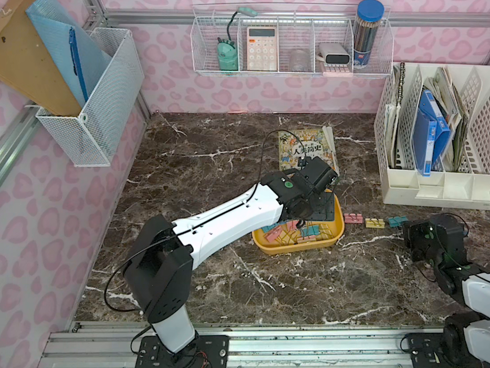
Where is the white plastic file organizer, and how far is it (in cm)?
(436, 126), 87.2 cm
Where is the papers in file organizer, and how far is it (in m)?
(440, 87), 0.968 m
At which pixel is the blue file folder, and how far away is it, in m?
(430, 134), 0.883 m
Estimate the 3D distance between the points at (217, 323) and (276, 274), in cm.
17.8
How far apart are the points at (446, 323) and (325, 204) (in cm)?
34.5
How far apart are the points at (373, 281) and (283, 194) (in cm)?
43.3
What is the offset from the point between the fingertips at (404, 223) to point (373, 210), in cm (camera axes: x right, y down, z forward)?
-6.3, -2.1, 7.5
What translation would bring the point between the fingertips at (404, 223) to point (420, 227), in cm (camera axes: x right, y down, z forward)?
0.3, -1.7, -10.5
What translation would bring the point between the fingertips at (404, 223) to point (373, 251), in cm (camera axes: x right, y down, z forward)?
-8.4, 7.3, -0.7
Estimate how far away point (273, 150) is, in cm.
112.8
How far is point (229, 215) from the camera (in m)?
0.519
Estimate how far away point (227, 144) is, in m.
1.147
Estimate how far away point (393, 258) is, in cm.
88.7
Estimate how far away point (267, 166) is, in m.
1.080
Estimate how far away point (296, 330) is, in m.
0.796
